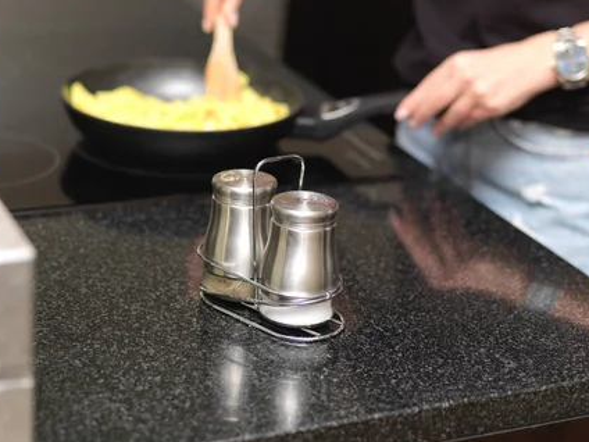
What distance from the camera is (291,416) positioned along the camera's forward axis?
917mm

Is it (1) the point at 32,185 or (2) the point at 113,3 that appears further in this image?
(2) the point at 113,3

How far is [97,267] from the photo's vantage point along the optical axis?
1.17 meters

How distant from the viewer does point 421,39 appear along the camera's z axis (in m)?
1.58

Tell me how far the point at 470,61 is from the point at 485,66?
2cm

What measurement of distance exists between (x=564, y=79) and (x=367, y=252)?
311 mm

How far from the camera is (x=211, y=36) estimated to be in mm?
1933

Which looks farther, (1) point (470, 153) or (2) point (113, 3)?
(2) point (113, 3)

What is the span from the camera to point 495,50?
135 centimetres

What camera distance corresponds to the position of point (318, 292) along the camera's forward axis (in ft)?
3.31

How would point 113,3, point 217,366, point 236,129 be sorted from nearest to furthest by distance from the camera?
point 217,366
point 236,129
point 113,3

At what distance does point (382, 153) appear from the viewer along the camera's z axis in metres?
1.53

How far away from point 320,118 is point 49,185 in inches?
13.1

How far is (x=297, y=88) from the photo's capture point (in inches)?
65.7

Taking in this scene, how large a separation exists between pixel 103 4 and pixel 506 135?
0.86 meters

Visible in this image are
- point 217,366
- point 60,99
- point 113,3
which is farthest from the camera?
point 113,3

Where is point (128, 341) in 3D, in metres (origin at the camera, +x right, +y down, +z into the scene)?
(-0.14, 0.10, 1.02)

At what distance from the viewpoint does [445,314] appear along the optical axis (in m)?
1.11

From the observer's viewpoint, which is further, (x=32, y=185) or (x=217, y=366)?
(x=32, y=185)

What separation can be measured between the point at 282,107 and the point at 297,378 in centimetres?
59

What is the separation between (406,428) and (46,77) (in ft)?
3.21

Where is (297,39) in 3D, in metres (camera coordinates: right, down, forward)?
(0.01, -0.43, 2.90)

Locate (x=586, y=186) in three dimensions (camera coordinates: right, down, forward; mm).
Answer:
(356, -41, 1486)
